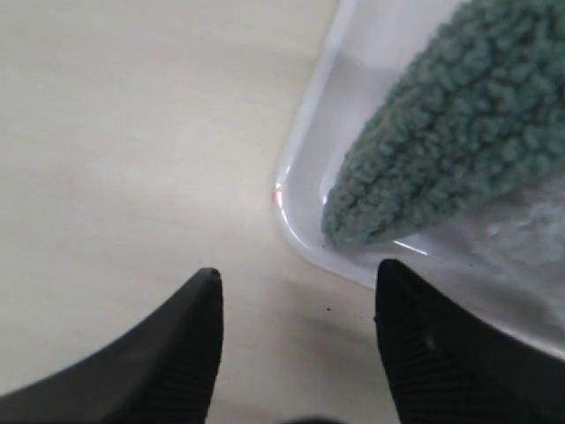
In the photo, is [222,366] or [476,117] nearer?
[476,117]

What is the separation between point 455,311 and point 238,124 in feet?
0.447

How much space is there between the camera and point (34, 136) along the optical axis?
0.214 meters

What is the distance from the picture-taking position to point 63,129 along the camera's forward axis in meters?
0.212

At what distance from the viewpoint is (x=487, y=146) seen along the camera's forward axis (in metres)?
0.085

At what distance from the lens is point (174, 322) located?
8.5 centimetres

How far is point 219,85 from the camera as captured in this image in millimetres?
203

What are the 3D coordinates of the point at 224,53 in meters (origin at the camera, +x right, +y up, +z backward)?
(-0.027, 0.066, -0.205)

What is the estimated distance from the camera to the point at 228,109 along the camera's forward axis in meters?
0.201

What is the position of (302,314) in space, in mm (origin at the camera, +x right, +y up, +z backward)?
(9, -50, -184)

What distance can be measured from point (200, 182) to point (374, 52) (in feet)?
0.318

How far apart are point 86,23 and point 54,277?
0.408ft

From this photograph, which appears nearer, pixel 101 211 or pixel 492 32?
pixel 492 32

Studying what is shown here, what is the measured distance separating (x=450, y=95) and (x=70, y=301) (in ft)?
0.609

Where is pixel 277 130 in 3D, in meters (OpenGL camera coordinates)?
(-0.002, 0.029, -0.196)

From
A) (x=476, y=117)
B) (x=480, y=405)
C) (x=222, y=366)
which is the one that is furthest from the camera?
(x=222, y=366)

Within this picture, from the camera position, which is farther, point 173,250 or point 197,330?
point 173,250

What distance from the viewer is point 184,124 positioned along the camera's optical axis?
20.3 centimetres

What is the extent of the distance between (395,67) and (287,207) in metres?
0.077

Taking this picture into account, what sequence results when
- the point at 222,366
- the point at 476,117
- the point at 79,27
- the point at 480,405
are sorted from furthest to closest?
the point at 79,27
the point at 222,366
the point at 476,117
the point at 480,405

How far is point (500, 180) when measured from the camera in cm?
8.8

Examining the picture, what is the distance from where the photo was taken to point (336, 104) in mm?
193

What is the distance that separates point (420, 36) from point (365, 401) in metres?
0.155
